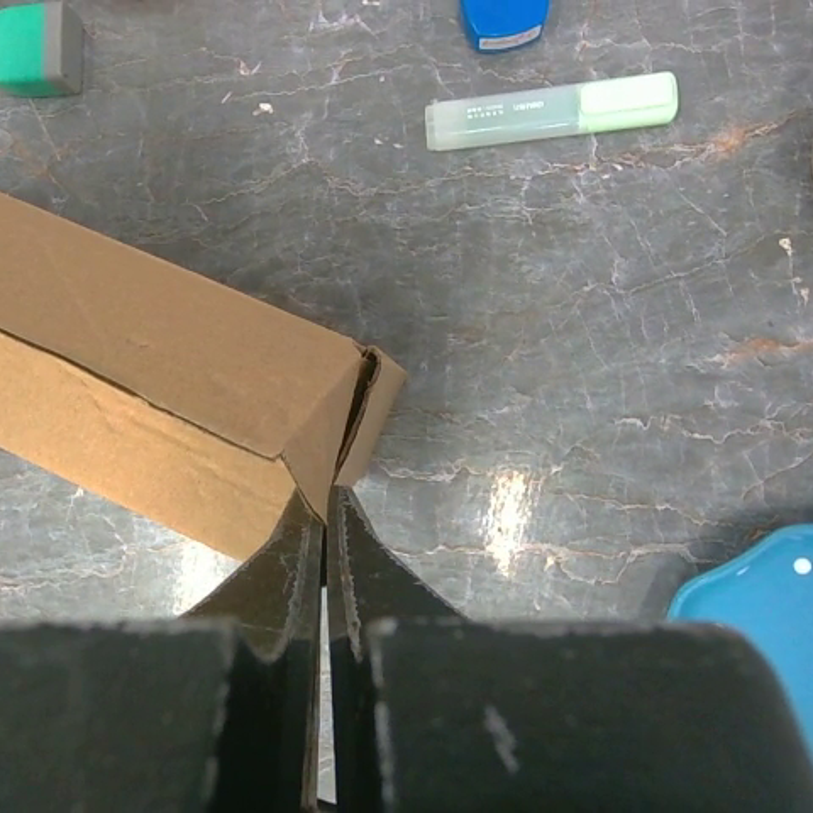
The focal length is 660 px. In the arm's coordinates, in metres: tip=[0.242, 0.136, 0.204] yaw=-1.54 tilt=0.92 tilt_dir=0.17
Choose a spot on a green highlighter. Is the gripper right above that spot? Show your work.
Green highlighter: pixel (551, 110)
Where the gripper would land: (398, 463)
Offset right in the picture ≈ 0.077 m
Offset up in the picture ≈ 0.169 m
Picture right, in the arm's axes = (cos(yaw), sin(yaw)) = (cos(-1.54), sin(-1.54)) = (0.031, -1.000)
Picture up, in the arm's axes = (-sin(yaw), cos(yaw)) = (1.000, 0.031)
Move = offset right × picture right + offset up × picture up = 0.077 × (0.031, -1.000) + 0.169 × (1.000, 0.031) = (0.171, -0.072) m
Goal = tip + move = (0.242, 0.136) + (0.171, -0.072) = (0.413, 0.064) m
Distance to move = √(0.171² + (-0.072)²) = 0.186 m
Lined up (within 0.02 m)? 0.186 ≥ 0.02, so no
